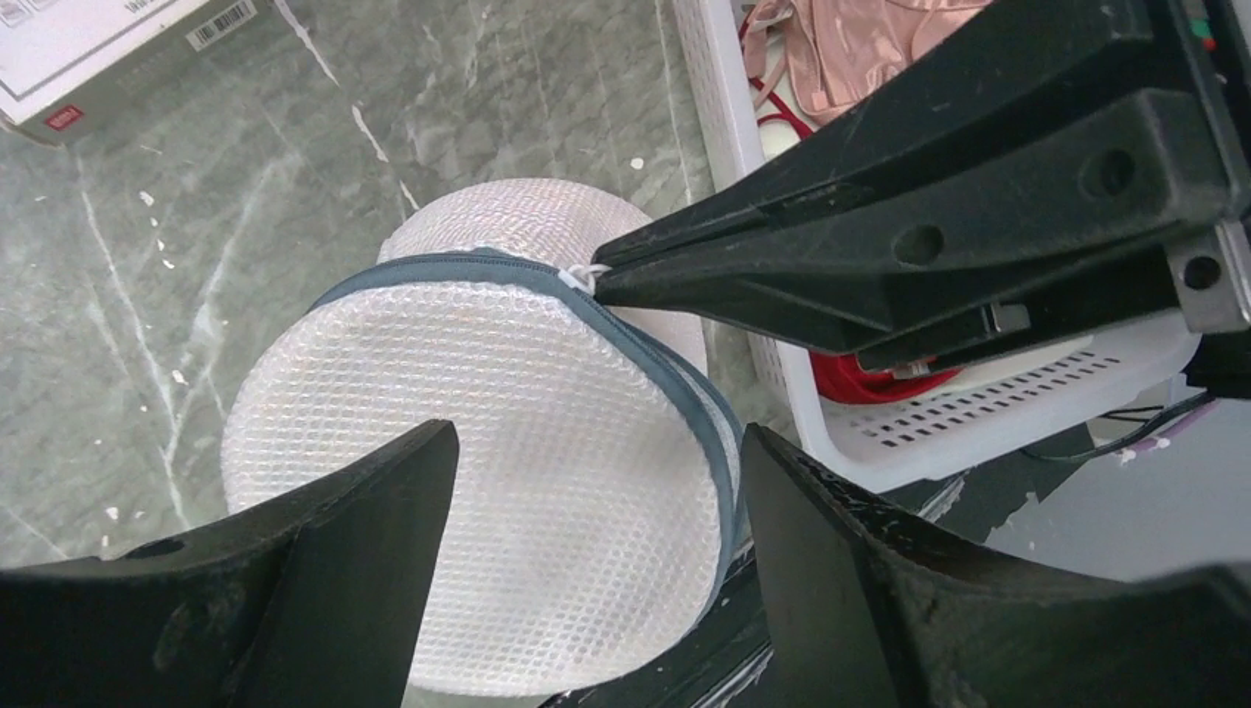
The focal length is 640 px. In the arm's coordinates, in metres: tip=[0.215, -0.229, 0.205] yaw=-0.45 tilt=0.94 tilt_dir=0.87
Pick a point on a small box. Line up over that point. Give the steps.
Small box: pixel (89, 50)
Where the gripper would land: (566, 421)
Offset right in the image ≈ -0.166 m
Offset up in the image ≈ 0.139 m
Image right, in the arm's axes = (cos(yaw), sin(yaw)) = (cos(-0.45), sin(-0.45)) = (0.900, -0.435)
Image up, in the arm's axes = (-sin(yaw), cos(yaw)) = (0.435, 0.900)
Move = offset right · image right + offset up · image up = -0.166 · (0.900, -0.435) + 0.139 · (0.435, 0.900) = (-0.089, 0.197) m
Target = tip + move = (0.215, -0.229) + (-0.089, 0.197) = (0.126, -0.032) m
Length of the move = √((-0.089)² + 0.197²) = 0.216 m
Lined up before the move (within 0.02 m)? 0.216 ≥ 0.02, so no
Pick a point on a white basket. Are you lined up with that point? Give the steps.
White basket: pixel (888, 446)
Where the gripper would land: (566, 421)
Offset right in the image ≈ 0.174 m
Offset up in the image ≈ -0.022 m
Image right, in the arm's axes = (cos(yaw), sin(yaw)) = (cos(-0.45), sin(-0.45)) = (0.900, -0.435)
Image up, in the arm's axes = (-sin(yaw), cos(yaw)) = (0.435, 0.900)
Move = offset right · image right + offset up · image up = 0.174 · (0.900, -0.435) + (-0.022) · (0.435, 0.900) = (0.147, -0.095) m
Target = tip + move = (0.215, -0.229) + (0.147, -0.095) = (0.362, -0.324) m
Length of the move = √(0.147² + (-0.095)²) = 0.175 m
Lined up (within 0.02 m)? 0.175 ≥ 0.02, so no
